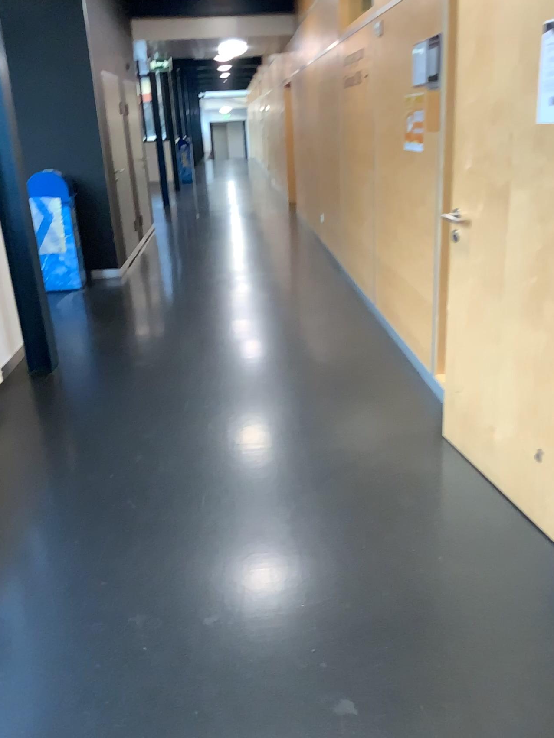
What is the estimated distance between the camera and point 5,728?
1774 mm

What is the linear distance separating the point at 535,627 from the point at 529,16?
6.25 feet

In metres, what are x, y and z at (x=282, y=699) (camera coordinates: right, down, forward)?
(0.01, 0.88, 1.82)

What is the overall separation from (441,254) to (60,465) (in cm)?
195

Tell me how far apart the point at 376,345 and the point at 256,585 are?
2697 millimetres

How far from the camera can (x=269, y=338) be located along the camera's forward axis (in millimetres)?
4851

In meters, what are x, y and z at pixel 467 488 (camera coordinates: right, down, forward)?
(0.78, 0.49, 2.82)

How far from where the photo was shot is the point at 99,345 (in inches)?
184

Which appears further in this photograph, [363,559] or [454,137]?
[454,137]

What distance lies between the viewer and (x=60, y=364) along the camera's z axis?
4392 mm

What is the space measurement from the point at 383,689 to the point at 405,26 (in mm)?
3509

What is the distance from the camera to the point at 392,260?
448 centimetres

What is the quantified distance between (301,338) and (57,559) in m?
2.70

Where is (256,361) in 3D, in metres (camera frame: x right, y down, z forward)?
(-0.13, -0.05, 4.39)

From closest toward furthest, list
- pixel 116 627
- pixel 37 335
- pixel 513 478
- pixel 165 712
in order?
pixel 165 712, pixel 116 627, pixel 513 478, pixel 37 335

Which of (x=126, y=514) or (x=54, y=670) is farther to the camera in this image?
(x=126, y=514)

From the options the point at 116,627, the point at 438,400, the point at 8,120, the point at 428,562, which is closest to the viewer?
the point at 116,627

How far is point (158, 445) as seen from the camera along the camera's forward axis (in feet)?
10.9

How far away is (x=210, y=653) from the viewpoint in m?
2.00

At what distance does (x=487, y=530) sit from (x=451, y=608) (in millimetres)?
484

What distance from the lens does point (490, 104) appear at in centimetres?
252

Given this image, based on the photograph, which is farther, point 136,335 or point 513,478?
point 136,335

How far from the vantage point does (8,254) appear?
4384 millimetres
